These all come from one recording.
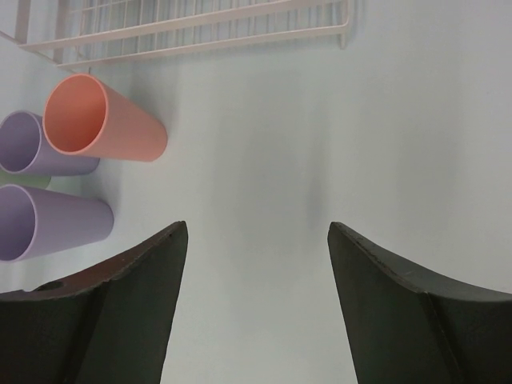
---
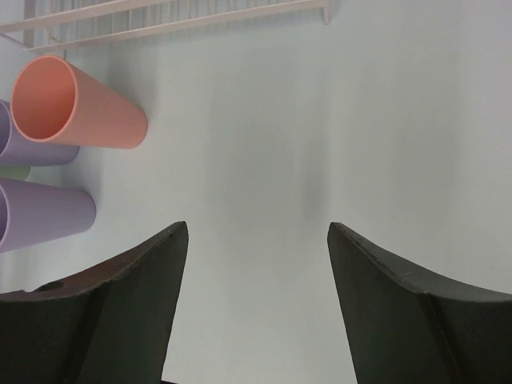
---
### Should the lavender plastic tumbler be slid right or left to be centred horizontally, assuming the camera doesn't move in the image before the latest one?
Right.

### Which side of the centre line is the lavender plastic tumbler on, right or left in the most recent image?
Left.

